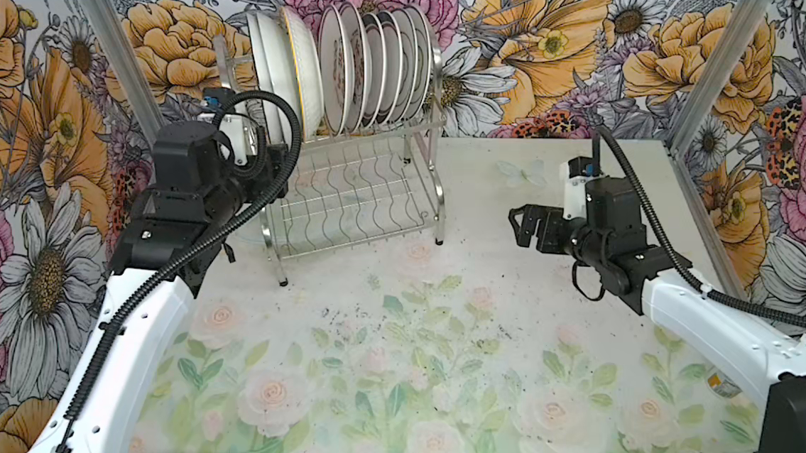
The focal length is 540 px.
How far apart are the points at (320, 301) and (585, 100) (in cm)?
72.2
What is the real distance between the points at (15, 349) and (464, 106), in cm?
92.5
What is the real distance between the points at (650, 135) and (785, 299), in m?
0.480
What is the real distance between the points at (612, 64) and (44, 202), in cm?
108.3
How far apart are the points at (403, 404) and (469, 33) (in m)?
0.698
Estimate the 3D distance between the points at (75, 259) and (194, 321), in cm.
23.3
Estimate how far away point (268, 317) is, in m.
0.969
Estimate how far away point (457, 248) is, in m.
1.065
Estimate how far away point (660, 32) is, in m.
1.067
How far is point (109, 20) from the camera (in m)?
1.005
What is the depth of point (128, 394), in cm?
43.6
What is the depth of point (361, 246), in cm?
99.9
